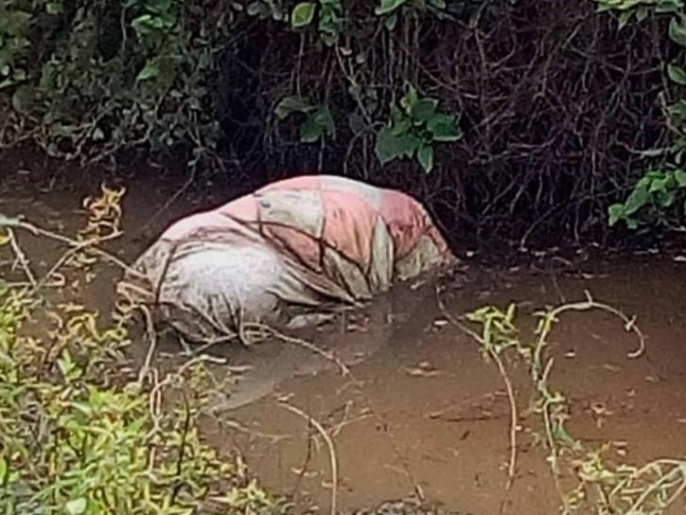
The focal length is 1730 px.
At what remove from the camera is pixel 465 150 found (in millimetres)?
5584

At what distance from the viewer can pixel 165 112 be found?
599 cm

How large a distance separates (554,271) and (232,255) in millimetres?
993

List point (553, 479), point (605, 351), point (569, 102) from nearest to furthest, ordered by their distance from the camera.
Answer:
point (553, 479)
point (605, 351)
point (569, 102)

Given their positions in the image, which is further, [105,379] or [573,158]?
[573,158]

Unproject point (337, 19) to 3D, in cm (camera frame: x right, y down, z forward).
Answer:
(-2, -75, 547)

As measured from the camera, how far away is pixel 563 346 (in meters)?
4.52

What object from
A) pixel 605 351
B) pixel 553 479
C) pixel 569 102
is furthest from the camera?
pixel 569 102

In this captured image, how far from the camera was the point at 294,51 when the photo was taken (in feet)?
19.3

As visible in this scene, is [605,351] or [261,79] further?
[261,79]

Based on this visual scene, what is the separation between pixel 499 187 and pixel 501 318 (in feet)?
8.04

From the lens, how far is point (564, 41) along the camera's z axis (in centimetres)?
535

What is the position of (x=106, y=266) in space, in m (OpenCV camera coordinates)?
(-0.70, 0.03, 5.10)

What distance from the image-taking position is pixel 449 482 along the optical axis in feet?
12.3

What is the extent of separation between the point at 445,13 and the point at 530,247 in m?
0.78

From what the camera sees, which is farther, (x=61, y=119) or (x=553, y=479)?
(x=61, y=119)

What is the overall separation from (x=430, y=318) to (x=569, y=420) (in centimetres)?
81

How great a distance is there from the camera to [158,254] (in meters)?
4.87

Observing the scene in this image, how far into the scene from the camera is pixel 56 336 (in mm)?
3746

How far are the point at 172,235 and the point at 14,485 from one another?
2184 millimetres

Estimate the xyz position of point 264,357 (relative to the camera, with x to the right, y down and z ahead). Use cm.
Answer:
(-21, 26, 453)

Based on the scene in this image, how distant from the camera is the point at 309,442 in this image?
393 centimetres

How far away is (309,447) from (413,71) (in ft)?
6.40
